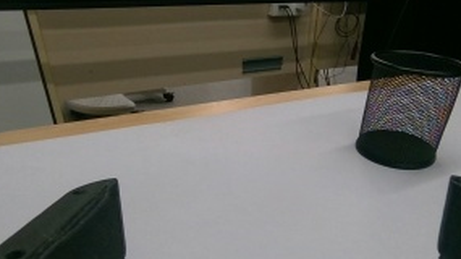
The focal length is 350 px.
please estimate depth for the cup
About 0.304 m.

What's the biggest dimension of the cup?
About 0.125 m.

